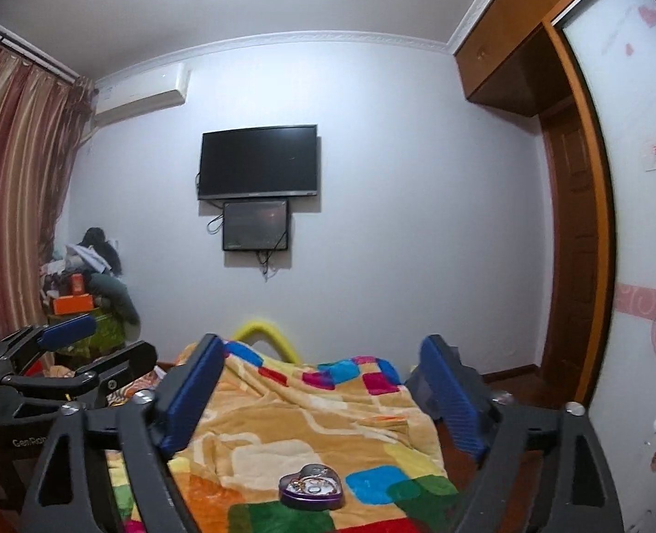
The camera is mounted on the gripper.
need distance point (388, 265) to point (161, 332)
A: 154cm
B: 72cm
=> A
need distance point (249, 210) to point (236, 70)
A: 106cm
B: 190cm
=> A
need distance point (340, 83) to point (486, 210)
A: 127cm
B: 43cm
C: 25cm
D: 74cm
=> A
